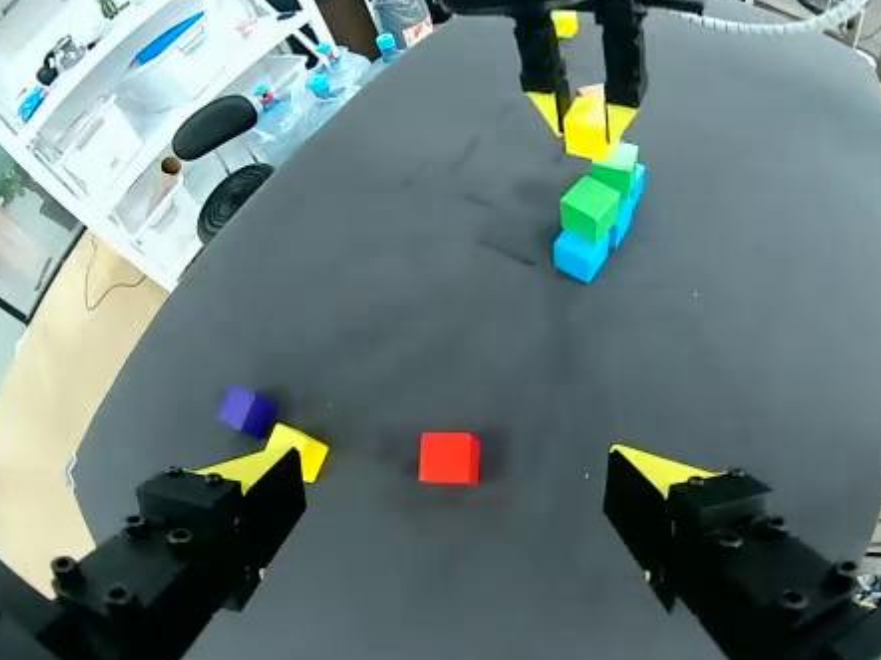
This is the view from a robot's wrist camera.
Say the depth of the green cube at <588, 204>. About 25.9 centimeters
Does a 6 centimeters opening suffice to grasp the red cube at <447, 453> across its width? Write 1 for yes and 0 for no. 1
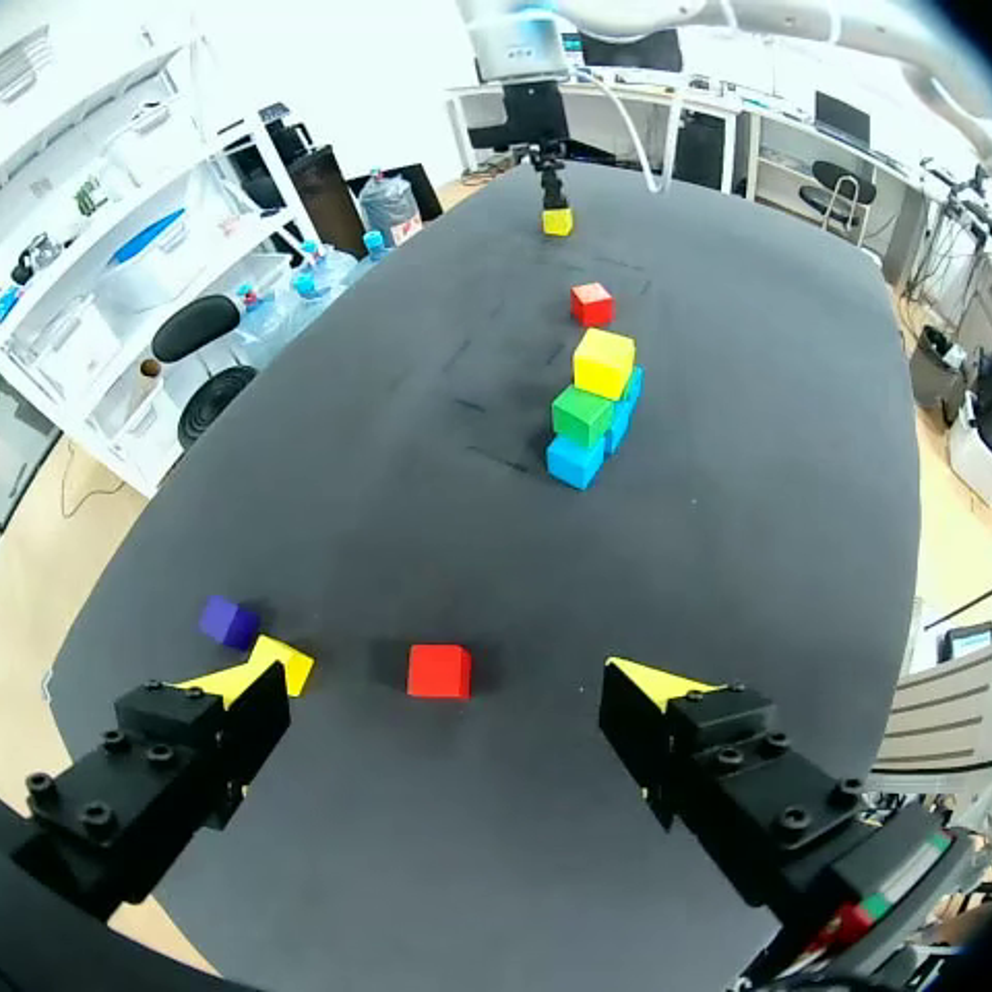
Say the depth of the red cube at <437, 666>. About 23.4 centimeters
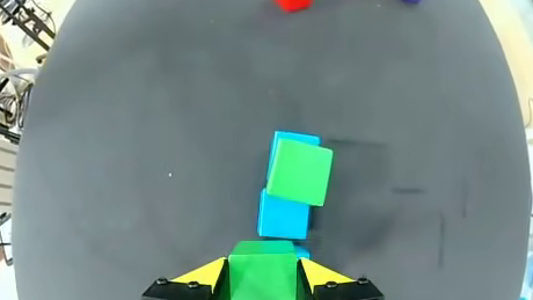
Say the depth of the blue cube at <283, 218>. About 14.8 centimeters
